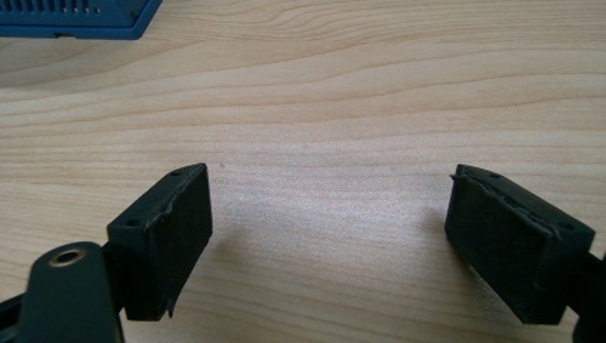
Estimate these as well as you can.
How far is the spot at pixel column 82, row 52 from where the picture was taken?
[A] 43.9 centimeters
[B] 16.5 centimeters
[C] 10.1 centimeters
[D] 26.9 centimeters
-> B
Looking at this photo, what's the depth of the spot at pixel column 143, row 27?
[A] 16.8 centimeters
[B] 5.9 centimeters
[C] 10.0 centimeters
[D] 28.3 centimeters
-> A
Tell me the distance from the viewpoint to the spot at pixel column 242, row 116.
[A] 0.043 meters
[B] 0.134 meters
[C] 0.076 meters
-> B
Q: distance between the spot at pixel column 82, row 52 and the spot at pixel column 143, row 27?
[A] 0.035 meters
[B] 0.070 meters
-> A
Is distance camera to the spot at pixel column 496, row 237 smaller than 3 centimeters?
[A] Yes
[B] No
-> B
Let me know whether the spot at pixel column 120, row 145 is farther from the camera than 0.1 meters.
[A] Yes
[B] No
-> A
